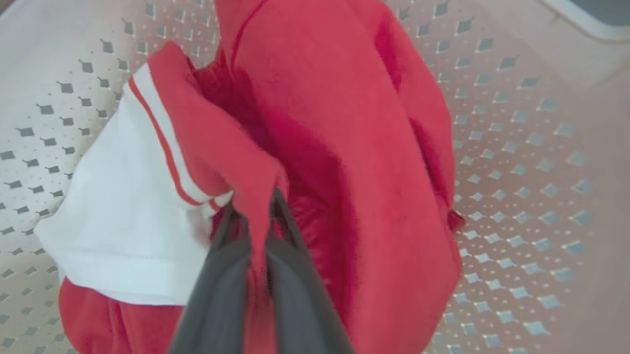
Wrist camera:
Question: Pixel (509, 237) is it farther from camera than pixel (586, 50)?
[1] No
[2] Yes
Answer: 2

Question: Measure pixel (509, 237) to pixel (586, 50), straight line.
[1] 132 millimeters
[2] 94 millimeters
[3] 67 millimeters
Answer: 2

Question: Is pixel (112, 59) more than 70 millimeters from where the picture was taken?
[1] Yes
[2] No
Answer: 1

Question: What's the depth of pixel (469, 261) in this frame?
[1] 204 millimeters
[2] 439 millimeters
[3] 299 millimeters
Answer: 1

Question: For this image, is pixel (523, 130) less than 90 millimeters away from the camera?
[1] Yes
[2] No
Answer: 2

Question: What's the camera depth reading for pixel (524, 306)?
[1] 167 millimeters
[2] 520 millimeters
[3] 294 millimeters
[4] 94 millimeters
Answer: 1

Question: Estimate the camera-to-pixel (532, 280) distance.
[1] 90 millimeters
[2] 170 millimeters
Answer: 2

